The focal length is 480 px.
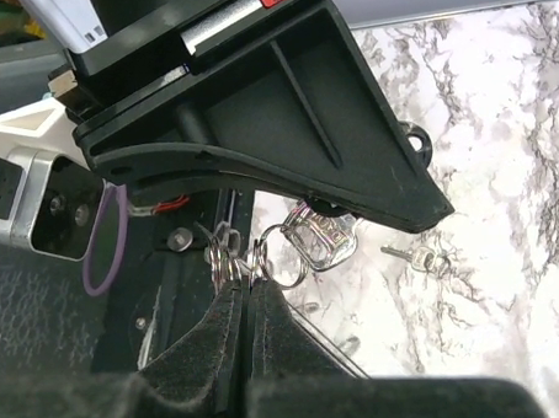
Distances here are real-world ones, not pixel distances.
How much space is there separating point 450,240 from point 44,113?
0.39m

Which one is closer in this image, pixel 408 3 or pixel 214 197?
pixel 214 197

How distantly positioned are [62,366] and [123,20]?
0.43 m

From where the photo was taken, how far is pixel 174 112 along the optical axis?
0.17 metres

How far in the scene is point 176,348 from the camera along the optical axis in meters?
0.09

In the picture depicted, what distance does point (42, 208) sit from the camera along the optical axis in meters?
0.19

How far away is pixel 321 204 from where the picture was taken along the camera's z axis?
0.563 feet

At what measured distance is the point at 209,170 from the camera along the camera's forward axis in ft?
0.62

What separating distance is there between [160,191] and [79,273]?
413 mm

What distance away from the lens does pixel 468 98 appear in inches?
21.97

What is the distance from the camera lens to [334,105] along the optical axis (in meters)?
0.17

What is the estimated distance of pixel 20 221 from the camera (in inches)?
7.35

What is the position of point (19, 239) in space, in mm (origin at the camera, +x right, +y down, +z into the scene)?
(-102, 12, 187)

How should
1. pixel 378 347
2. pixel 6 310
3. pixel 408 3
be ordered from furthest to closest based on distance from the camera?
pixel 408 3
pixel 6 310
pixel 378 347

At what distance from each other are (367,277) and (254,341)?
0.39 metres

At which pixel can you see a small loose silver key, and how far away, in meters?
(414,256), 0.470 meters

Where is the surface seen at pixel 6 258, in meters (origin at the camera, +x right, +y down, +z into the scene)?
(-0.344, 0.063, 0.600)

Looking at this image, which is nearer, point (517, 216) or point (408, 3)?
point (517, 216)
